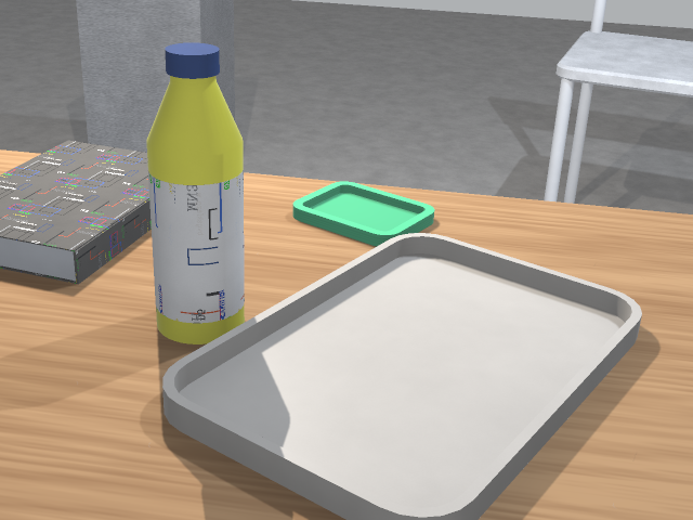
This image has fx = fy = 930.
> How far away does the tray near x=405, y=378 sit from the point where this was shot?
53.8 cm
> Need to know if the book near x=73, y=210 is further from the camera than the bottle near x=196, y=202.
Yes
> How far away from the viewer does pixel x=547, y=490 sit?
45.8 cm
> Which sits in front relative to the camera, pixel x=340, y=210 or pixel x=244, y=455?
Pixel x=244, y=455
